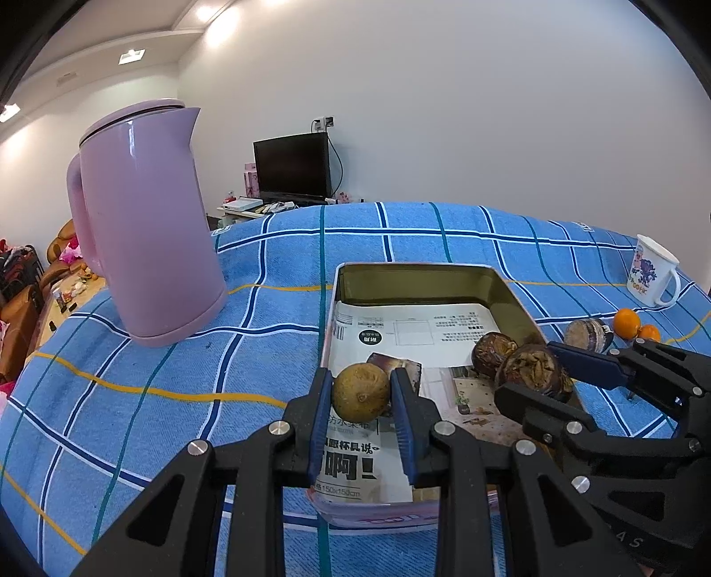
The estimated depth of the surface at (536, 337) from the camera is 16.3 cm.
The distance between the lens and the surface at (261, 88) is 164.1 cm.
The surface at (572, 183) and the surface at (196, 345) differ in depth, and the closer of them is the surface at (196, 345).
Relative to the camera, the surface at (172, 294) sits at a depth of 21.3 cm.
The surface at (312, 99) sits 147.5 cm from the camera.
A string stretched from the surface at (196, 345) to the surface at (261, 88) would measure 243.0 cm.
